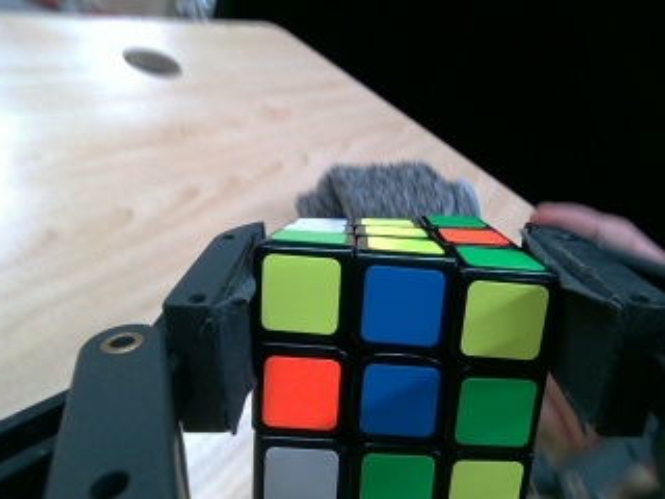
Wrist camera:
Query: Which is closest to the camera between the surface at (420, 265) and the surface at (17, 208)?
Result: The surface at (420, 265) is closer.
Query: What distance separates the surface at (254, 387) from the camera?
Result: Approximately 88 mm.
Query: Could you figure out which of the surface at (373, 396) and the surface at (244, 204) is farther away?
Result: Farther: the surface at (244, 204)
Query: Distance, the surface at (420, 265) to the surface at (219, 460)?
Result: Straight line: 148 mm.
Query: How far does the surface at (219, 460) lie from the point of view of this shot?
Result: Its depth is about 186 mm.
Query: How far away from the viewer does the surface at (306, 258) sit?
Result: The surface at (306, 258) sits about 82 mm away.
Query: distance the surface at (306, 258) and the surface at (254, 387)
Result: ~28 mm
